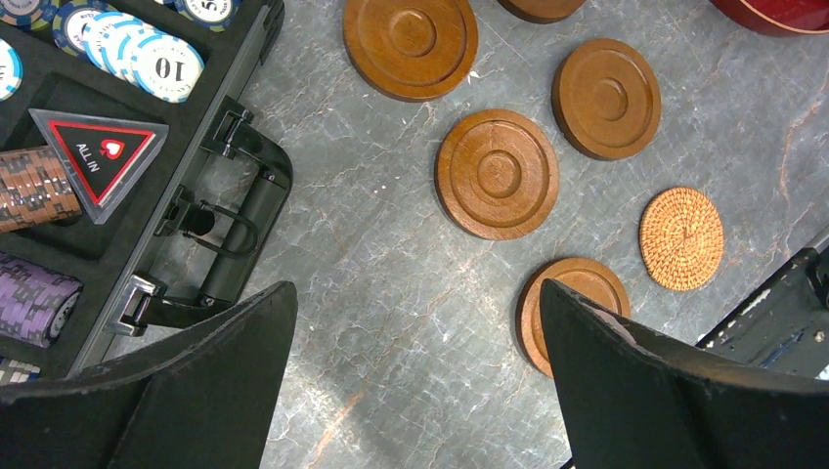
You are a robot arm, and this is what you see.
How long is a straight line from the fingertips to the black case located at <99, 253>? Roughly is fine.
About 21 centimeters.

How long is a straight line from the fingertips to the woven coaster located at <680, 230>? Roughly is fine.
About 36 centimeters.

